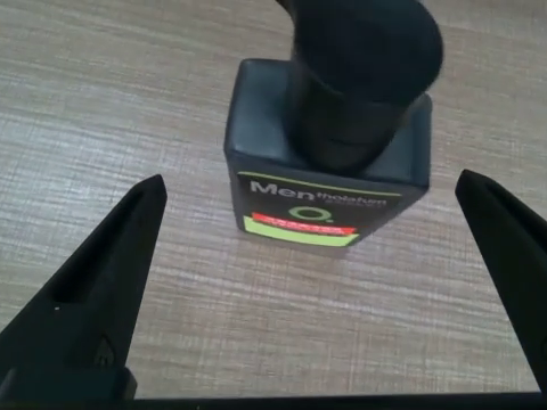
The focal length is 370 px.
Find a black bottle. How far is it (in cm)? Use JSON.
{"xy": [328, 142], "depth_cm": 9.4}
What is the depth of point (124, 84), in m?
0.215
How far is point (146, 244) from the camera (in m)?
0.100
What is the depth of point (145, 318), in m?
0.178
